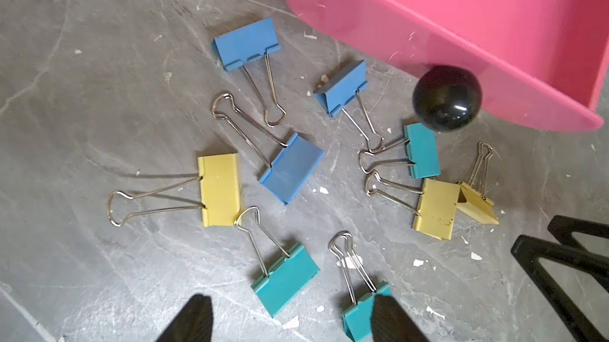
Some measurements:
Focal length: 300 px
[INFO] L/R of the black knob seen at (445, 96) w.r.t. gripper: right
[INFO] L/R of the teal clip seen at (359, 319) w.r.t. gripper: right
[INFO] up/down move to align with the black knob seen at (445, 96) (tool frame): up by 4 cm
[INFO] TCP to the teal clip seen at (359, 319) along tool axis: 10 cm
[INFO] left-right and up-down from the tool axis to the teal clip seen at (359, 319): right by 6 cm and down by 16 cm
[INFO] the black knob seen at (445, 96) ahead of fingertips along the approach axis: 7 cm
